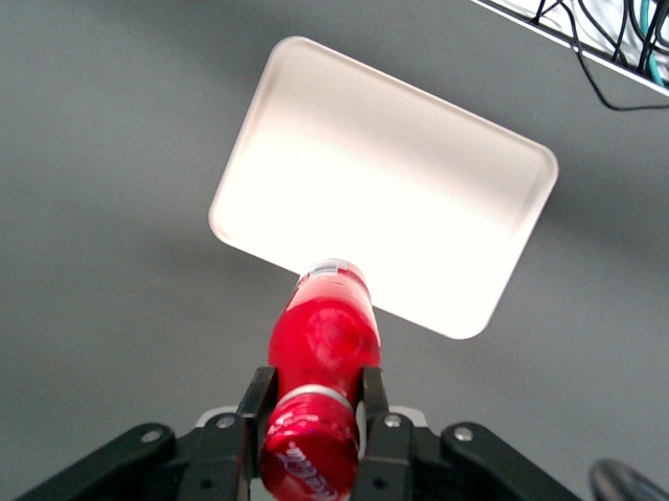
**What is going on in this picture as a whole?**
A black gripper holds a red bottle with its far end over a white rectangular tray. The tray lies at an angle on a plain grey surface. Some dark cables and a teal one are visible in the top right corner.

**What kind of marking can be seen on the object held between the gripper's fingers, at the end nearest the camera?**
White script-style lettering

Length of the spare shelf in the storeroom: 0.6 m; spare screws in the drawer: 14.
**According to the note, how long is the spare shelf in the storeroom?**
0.6 m

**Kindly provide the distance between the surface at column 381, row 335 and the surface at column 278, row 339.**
374 millimeters

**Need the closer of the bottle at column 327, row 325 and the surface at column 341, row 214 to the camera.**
The bottle at column 327, row 325

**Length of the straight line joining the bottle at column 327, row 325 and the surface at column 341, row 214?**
345 millimeters

